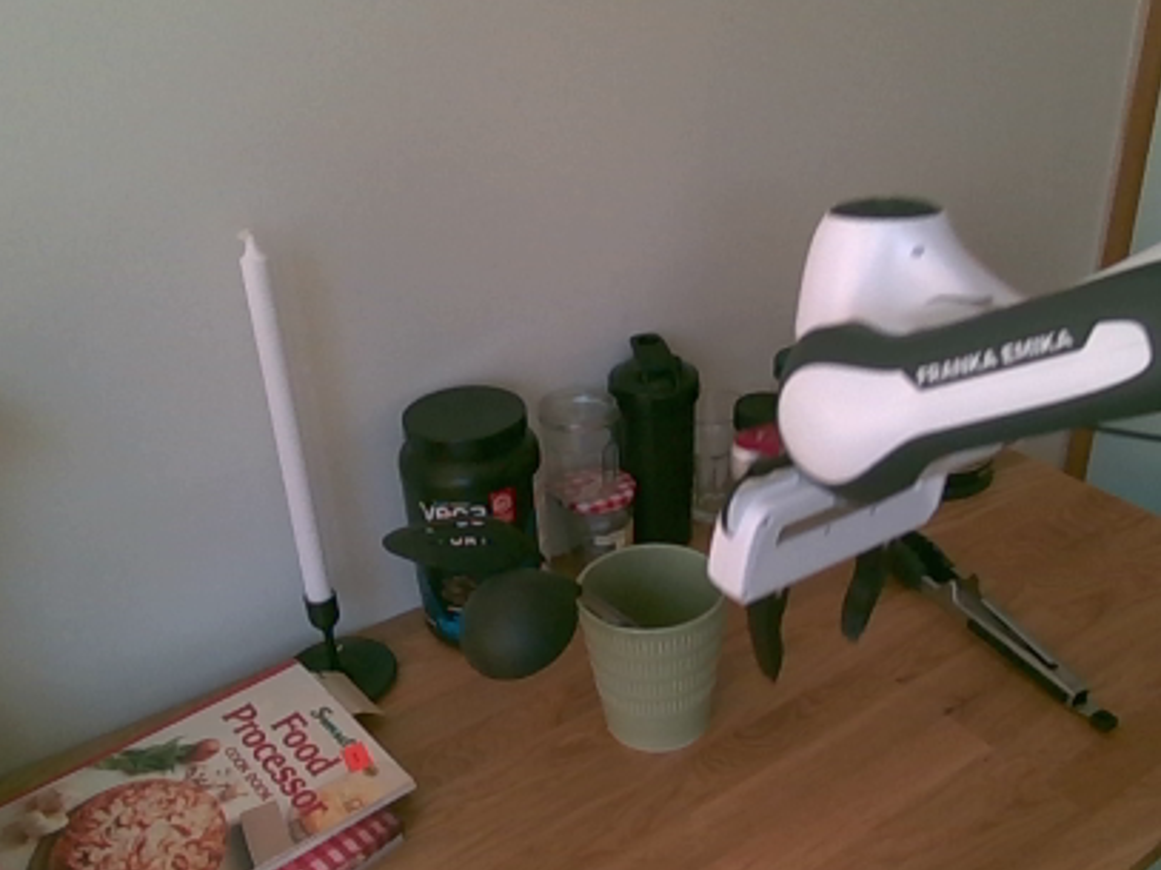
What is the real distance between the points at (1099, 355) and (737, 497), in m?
0.29
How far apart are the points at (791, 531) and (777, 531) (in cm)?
1.2
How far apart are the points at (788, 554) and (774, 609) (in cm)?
5.1
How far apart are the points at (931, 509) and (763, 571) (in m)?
0.16
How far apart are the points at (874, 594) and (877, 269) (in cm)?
29.1
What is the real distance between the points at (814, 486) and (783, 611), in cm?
10.7
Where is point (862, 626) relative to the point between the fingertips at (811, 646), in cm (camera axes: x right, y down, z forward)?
4.1, -1.4, 0.9
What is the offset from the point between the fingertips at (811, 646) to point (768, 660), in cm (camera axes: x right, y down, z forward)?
-3.6, 0.6, -3.4
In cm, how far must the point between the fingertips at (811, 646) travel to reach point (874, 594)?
6.2
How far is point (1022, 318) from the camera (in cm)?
50.4
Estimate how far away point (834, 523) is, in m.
0.78
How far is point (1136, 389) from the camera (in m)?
0.48
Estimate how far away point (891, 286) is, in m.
0.67
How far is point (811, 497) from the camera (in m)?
0.75
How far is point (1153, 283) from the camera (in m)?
0.46
